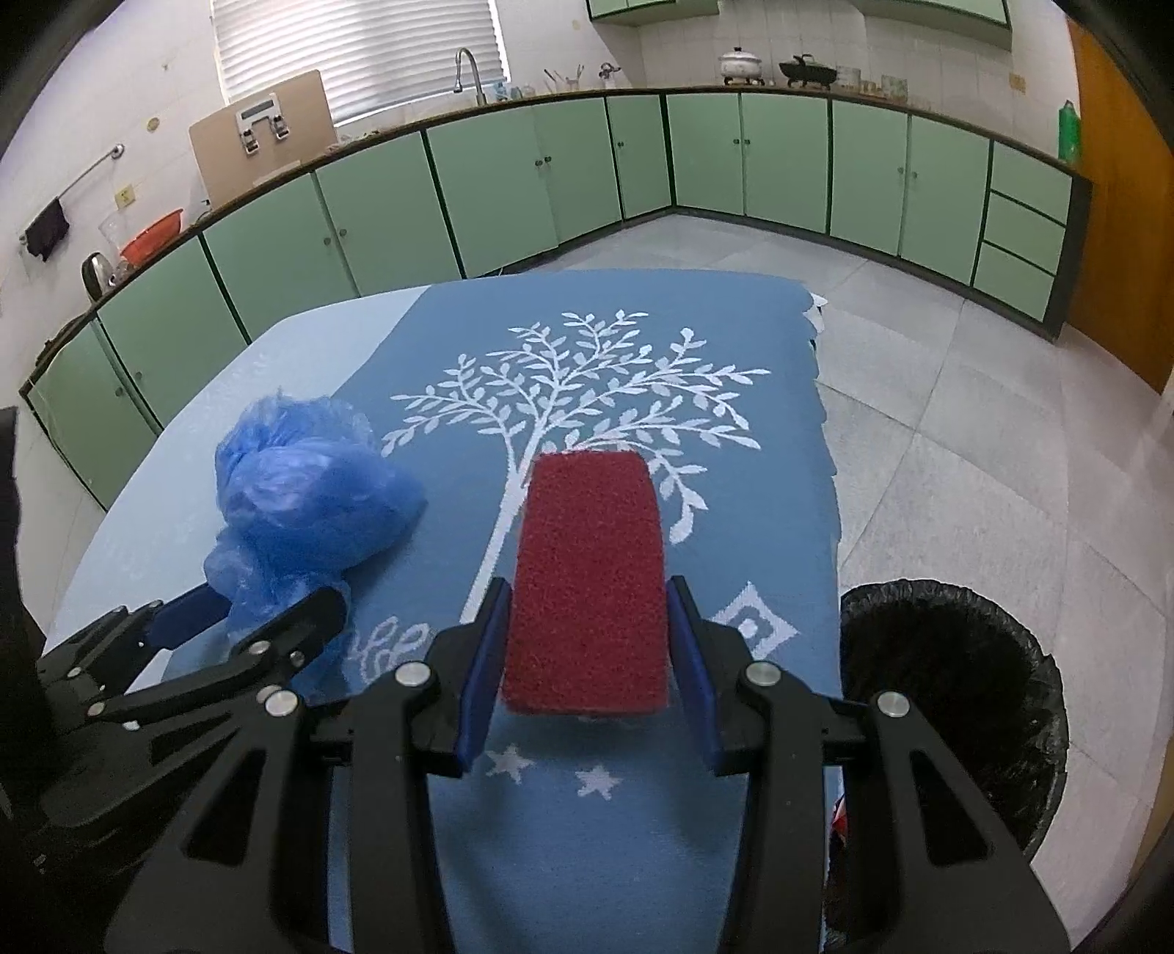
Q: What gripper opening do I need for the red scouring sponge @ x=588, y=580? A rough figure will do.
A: approx. 40 mm
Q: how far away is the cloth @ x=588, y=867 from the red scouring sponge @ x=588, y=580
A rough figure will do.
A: approx. 82 mm
